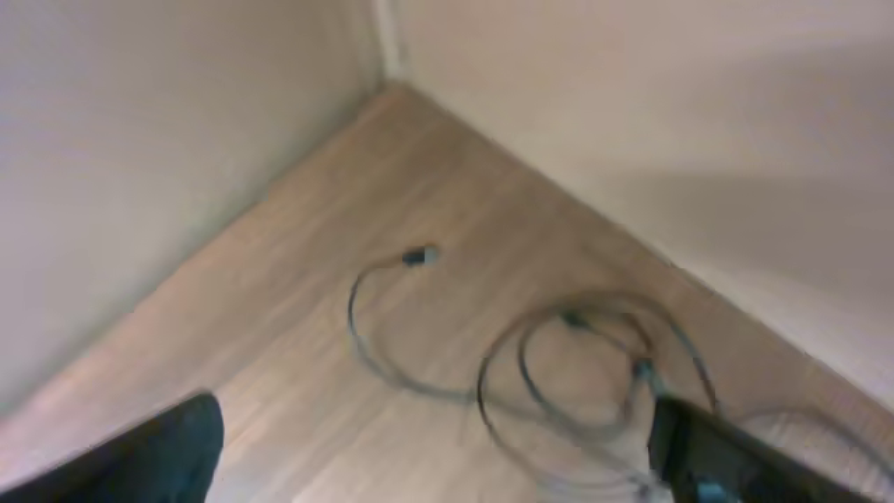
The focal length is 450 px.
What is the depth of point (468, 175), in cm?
47.2
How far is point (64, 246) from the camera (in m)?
0.372
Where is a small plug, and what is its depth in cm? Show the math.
Position in the image: (421, 256)
Opposite edges: (401, 259), (437, 252)
Size in pixels = √((437 - 401)² + (259 - 252)²) = 37 px
Physical size ≈ 3.5 cm
Distance = focal length × physical size / size in pixels = 450 × 3.5 / 37 = 42.6 cm
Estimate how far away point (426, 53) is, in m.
0.473
